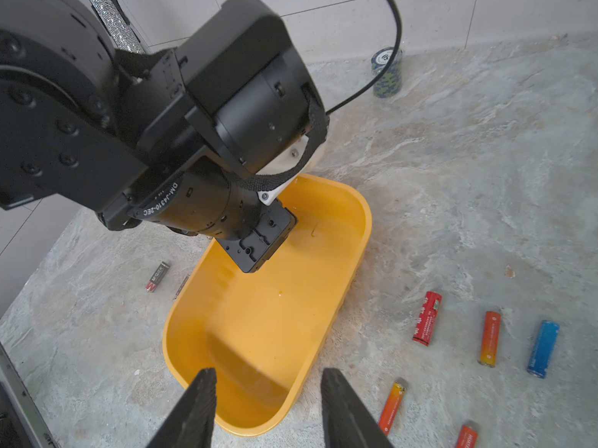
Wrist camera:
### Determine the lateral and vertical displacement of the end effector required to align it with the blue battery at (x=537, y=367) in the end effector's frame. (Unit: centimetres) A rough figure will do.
To line the gripper up with the blue battery at (x=537, y=367) in its own frame, it should move 21 centimetres right and 9 centimetres down.

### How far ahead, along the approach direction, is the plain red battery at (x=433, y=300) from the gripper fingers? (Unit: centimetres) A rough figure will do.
Still 13 centimetres.

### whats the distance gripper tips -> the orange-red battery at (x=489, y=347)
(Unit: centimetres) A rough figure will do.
23 centimetres.

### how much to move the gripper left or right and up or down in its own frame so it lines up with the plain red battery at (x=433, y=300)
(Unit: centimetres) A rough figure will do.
It's 16 centimetres right and 8 centimetres down in the gripper's frame.

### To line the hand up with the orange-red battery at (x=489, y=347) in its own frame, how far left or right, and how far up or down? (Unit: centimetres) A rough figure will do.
Shift 19 centimetres right and 9 centimetres down.

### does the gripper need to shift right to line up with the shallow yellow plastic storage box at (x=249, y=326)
No

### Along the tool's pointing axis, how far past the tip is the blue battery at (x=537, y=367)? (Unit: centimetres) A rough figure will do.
It's 8 centimetres.

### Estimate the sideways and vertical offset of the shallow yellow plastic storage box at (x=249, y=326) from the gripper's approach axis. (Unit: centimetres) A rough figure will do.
It's 2 centimetres left and 15 centimetres down.

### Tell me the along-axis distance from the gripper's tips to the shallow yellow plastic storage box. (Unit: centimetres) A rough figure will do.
18 centimetres from the fingertips.

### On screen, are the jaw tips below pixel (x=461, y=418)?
No.

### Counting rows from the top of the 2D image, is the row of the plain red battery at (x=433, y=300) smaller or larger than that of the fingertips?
The row number is smaller for the plain red battery at (x=433, y=300).

